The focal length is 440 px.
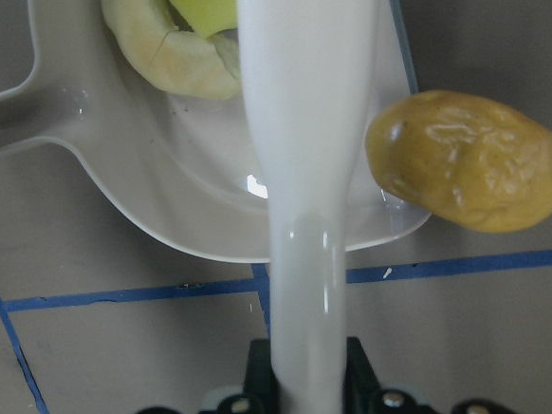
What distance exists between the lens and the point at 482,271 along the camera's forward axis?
25.5cm

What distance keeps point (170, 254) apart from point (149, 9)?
0.515 feet

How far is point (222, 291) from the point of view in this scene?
1.000 ft

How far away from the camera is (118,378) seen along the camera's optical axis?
1.171 ft

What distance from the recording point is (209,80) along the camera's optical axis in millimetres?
236

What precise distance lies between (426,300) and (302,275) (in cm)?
17.3

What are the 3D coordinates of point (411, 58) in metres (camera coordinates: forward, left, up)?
(0.230, -0.070, 0.077)

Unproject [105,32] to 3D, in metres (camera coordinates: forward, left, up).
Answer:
(0.249, 0.097, 0.099)

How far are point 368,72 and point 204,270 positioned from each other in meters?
0.212

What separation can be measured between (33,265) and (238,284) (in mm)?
169

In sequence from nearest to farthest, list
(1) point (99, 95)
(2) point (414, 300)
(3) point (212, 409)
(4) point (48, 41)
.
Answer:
(3) point (212, 409)
(4) point (48, 41)
(1) point (99, 95)
(2) point (414, 300)

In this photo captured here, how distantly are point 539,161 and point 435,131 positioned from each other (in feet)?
0.146

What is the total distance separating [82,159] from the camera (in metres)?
0.215

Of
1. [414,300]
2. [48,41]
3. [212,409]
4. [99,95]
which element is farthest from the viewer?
[414,300]

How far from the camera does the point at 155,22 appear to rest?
227 millimetres

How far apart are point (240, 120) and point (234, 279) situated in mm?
108

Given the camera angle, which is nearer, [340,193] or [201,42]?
[340,193]

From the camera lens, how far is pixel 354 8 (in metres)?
0.113

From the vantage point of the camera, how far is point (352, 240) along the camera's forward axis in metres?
0.244

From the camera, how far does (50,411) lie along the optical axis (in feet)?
1.287

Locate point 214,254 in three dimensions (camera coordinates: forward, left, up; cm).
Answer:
(23.4, 3.3, -2.5)

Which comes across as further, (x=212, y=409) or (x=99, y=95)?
(x=99, y=95)

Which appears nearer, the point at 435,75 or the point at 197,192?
the point at 435,75
